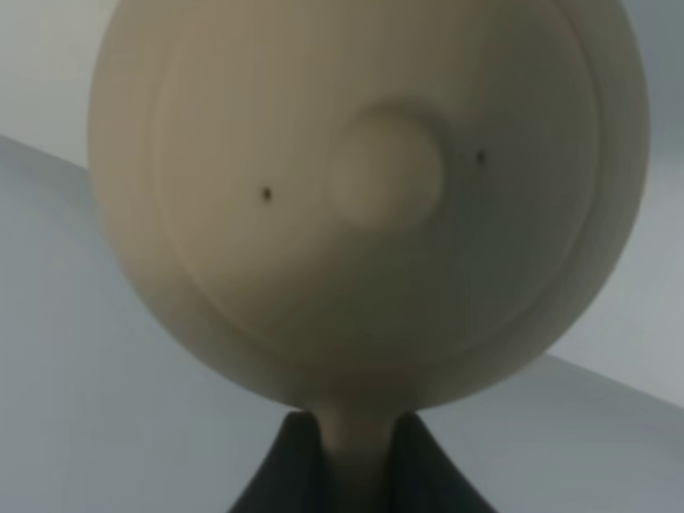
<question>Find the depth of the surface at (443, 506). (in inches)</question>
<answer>3.5</answer>
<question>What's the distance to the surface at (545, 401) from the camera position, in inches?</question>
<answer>14.9</answer>
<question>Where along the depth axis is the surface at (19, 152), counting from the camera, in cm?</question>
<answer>40.7</answer>
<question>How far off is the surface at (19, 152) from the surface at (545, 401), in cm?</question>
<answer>32.2</answer>
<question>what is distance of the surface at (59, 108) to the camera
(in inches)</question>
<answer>13.9</answer>
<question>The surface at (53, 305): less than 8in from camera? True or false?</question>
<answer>False.</answer>
